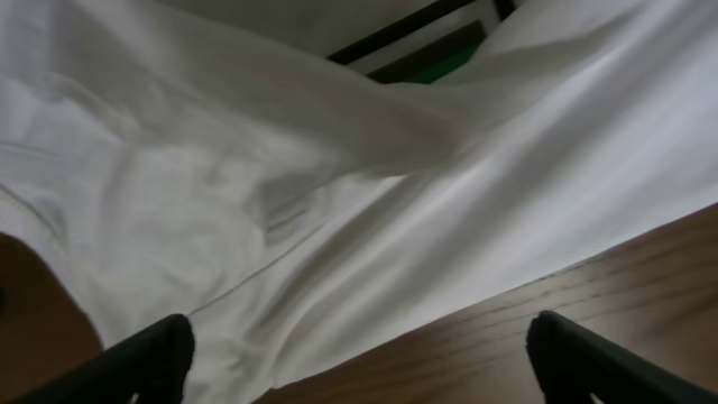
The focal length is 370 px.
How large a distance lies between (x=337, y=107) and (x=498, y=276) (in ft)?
0.321

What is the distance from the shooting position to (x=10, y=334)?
0.213 metres

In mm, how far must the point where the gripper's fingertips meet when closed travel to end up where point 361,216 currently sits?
65

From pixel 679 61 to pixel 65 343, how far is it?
0.321 meters

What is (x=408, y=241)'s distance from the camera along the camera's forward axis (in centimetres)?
15.5

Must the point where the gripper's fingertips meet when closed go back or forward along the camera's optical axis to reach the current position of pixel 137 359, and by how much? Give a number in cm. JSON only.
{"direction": "back", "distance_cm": 2.3}

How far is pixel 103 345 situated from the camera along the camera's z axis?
193 mm

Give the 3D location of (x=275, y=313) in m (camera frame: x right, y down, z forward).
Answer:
(-0.042, 0.054, 0.177)

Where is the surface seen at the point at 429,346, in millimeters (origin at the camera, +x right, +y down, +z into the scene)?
(33, 71, 181)

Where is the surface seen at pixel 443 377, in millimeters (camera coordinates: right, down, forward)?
(42, 90, 187)

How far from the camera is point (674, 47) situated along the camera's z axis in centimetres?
12.0

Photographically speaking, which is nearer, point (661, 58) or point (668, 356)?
point (661, 58)

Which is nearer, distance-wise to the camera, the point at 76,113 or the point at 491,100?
the point at 491,100

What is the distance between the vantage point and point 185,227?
16.5 centimetres

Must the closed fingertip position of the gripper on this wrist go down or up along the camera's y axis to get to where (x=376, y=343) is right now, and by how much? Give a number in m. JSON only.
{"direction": "down", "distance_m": 0.033}

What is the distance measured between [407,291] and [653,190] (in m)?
0.104

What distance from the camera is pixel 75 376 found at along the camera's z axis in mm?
61

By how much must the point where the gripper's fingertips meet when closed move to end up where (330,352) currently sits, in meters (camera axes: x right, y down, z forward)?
(-0.015, 0.039, 0.081)

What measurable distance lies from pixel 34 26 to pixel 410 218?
0.169 m

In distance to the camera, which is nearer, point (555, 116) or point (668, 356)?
point (555, 116)

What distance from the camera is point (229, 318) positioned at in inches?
7.15

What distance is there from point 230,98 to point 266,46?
0.087ft

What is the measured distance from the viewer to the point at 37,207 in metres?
0.175

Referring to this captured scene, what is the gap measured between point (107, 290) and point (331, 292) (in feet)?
0.374

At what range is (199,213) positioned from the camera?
0.534ft
